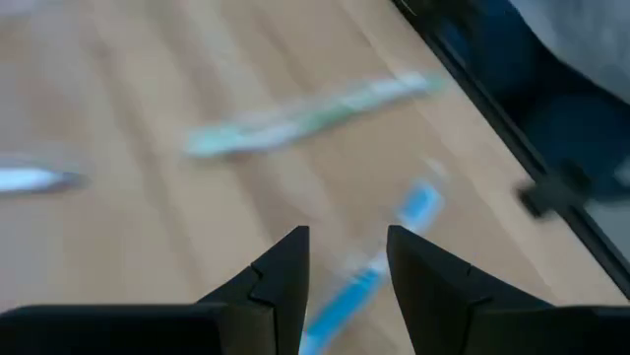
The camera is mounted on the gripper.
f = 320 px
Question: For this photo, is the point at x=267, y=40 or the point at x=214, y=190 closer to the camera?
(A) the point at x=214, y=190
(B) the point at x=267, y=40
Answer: (A)

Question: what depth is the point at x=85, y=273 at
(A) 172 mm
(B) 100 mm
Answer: (A)

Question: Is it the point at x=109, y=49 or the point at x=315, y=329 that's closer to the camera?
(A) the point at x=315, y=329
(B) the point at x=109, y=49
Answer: (A)

